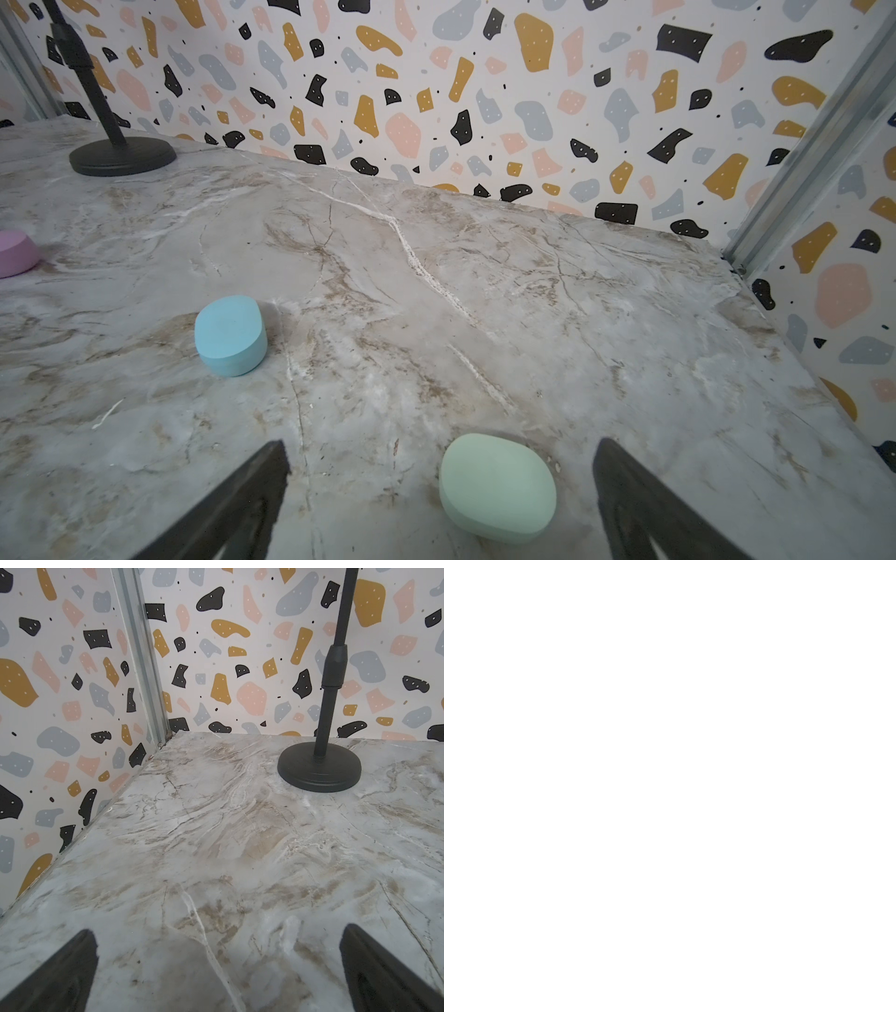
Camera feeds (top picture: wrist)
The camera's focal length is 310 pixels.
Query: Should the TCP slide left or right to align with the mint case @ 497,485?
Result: right
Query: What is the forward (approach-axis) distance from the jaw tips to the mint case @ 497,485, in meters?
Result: about 0.037 meters
